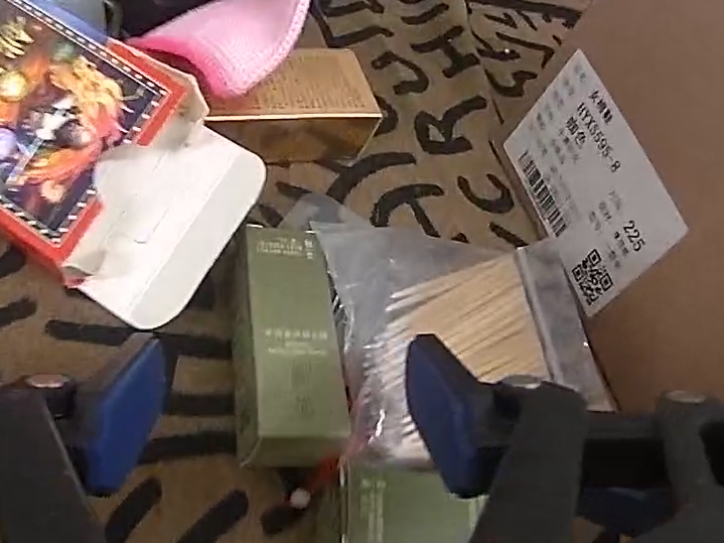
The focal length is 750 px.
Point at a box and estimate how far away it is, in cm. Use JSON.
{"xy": [284, 343], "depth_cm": 18.2}
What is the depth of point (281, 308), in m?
0.188
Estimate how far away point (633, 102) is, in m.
0.230
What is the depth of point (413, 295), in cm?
21.0
